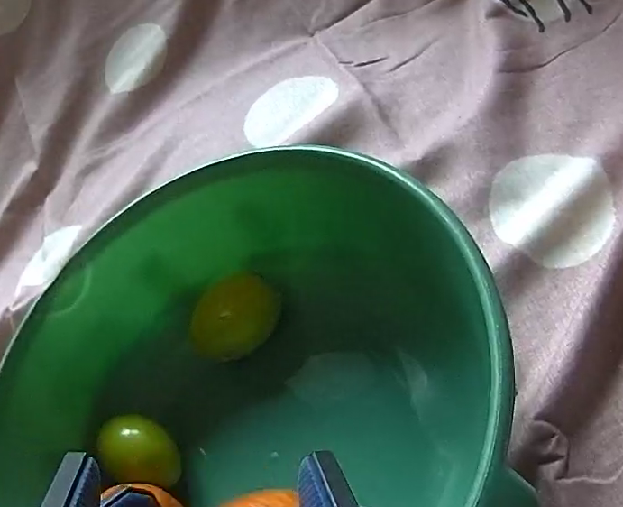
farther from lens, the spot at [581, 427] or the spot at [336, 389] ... the spot at [336, 389]
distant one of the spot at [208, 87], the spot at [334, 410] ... the spot at [208, 87]
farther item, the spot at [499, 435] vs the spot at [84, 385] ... the spot at [84, 385]
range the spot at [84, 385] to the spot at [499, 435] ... 194 mm
